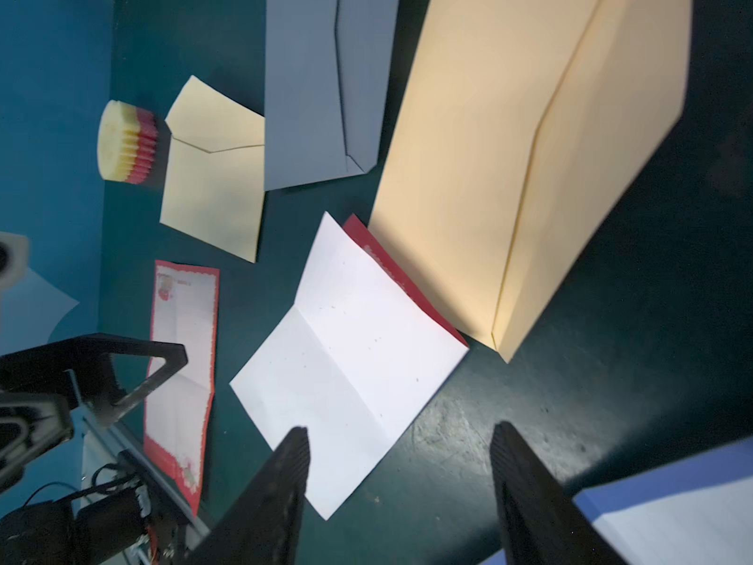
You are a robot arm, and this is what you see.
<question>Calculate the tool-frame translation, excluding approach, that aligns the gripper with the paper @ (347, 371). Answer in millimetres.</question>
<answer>33mm left, then 83mm down</answer>
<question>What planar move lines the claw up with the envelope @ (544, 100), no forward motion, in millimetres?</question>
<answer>79mm right, then 86mm up</answer>
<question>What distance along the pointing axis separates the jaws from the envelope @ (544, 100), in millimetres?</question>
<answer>around 121mm</answer>
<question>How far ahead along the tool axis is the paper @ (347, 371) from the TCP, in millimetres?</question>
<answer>around 116mm</answer>
